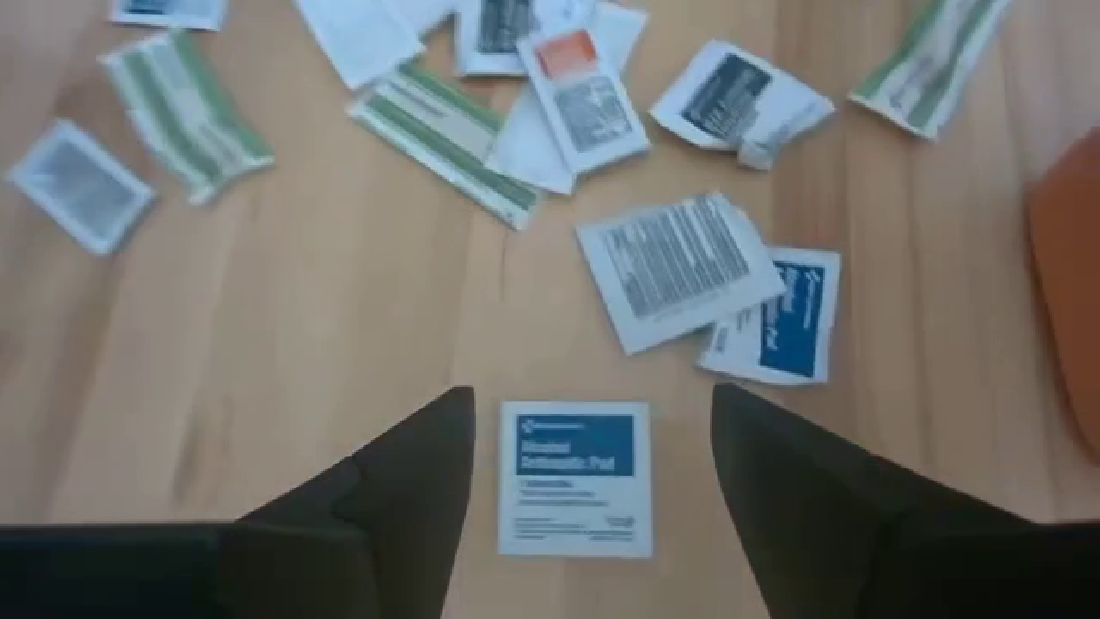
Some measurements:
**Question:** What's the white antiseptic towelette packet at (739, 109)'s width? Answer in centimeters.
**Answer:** Around 4.8 centimeters

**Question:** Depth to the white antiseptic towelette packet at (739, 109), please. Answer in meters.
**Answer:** Around 0.210 meters

